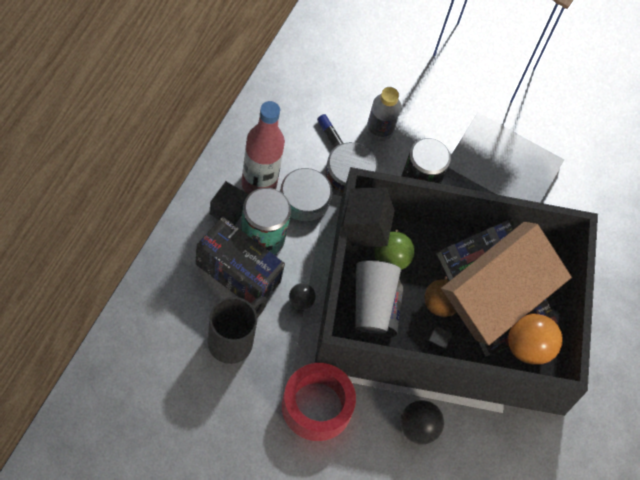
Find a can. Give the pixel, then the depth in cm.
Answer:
[266,218], 196.9 cm

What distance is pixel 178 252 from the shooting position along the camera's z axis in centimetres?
204.8

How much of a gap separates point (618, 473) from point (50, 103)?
1548 mm

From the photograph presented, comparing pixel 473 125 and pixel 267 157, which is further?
pixel 473 125

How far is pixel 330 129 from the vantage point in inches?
84.95

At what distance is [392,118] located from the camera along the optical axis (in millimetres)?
2116

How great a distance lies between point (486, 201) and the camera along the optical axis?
79.59 inches

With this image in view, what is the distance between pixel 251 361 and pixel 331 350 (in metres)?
0.149

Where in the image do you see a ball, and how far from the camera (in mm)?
(422,422), 1904 mm

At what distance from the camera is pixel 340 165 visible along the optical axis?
2.111 meters

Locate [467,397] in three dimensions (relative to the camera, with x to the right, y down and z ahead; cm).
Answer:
(23.0, 24.5, 199.4)

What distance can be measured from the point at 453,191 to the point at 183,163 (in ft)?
3.230

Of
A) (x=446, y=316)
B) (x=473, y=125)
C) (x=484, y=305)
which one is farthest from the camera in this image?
(x=473, y=125)

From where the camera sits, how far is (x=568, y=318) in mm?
2043

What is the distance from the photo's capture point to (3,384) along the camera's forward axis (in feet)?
8.482

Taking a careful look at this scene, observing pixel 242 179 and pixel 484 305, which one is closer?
pixel 484 305

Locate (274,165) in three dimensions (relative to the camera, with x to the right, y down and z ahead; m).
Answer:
(-0.072, -0.117, 2.017)

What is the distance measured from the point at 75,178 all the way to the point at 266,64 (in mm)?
751

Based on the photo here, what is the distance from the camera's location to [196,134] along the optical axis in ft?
9.465
